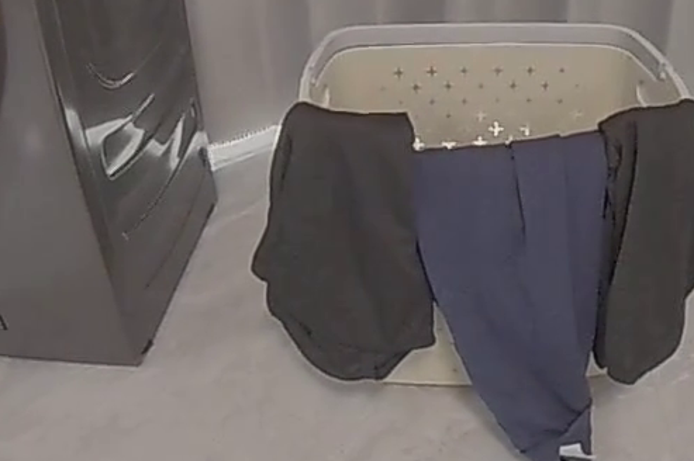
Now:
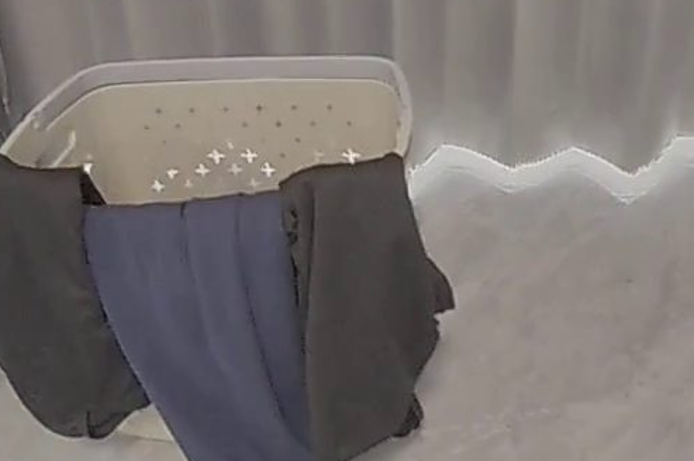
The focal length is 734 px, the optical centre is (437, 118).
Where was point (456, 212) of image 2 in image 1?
hidden
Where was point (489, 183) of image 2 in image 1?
hidden
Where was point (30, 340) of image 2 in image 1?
[335, 282]
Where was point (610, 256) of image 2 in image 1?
out of view
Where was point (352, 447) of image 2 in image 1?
[649, 362]
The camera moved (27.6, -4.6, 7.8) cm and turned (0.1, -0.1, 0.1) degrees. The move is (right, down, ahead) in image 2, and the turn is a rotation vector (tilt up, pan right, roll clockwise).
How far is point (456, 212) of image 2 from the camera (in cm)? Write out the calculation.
Match in image 1: hidden, so can't triangulate
Depth by eye ~ 115.2 cm
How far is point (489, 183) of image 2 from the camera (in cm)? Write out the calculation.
Match in image 1: hidden, so can't triangulate
Depth by eye ~ 123.3 cm
